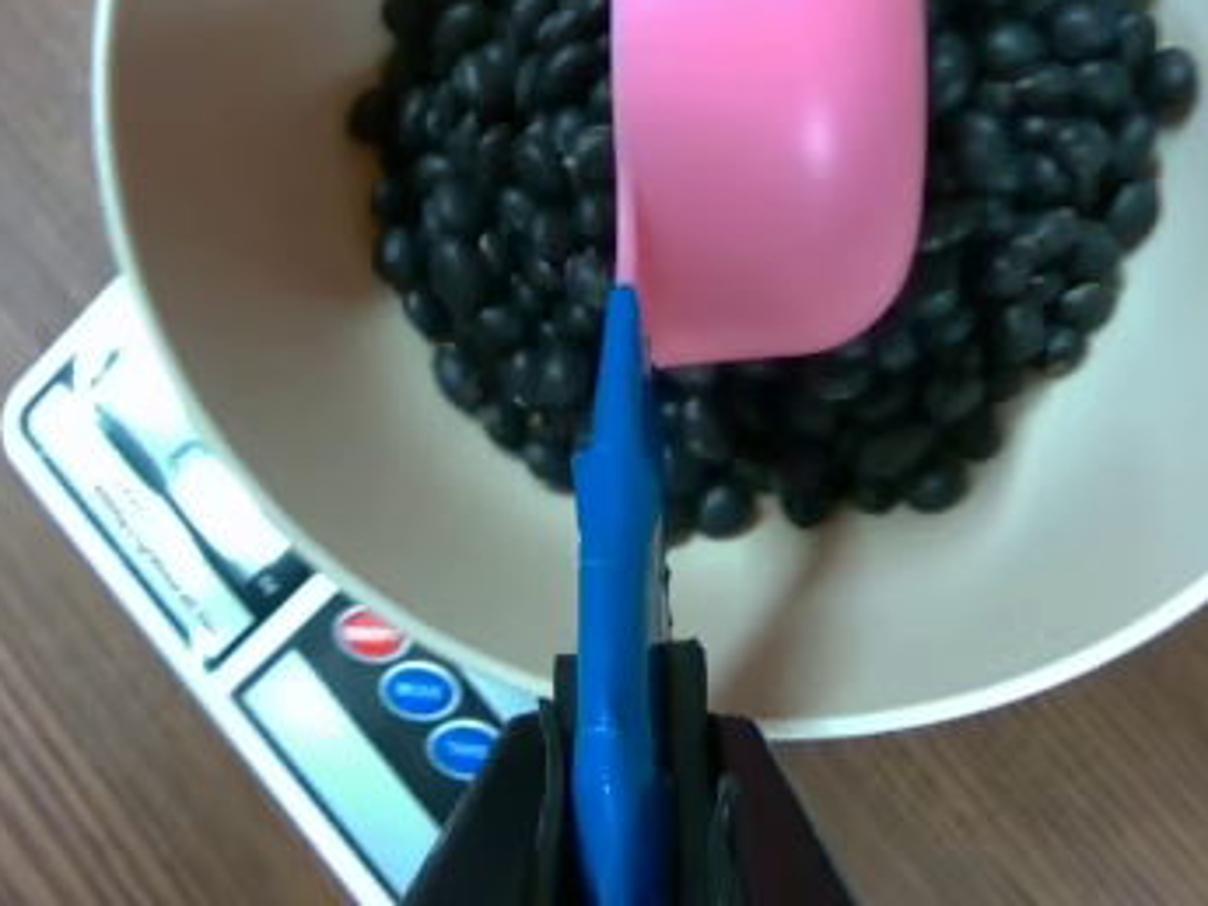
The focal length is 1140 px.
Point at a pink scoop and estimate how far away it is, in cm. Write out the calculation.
Position in the image: (772, 82)
Edges: (614, 83), (926, 83)
Size in the image = 926 − 614 = 312 px
Actual size ≈ 3.7 cm
Distance = focal length × actual size ÷ size in the image = 1140 × 3.7 ÷ 312 = 13.5 cm
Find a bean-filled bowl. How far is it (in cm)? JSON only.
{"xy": [982, 487], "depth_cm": 17.9}
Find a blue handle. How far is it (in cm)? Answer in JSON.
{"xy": [618, 466], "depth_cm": 9.4}
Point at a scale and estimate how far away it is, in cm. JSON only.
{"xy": [358, 722], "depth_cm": 21.8}
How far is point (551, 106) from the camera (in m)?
0.18
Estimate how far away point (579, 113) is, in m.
0.18
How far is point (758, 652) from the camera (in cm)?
15.2
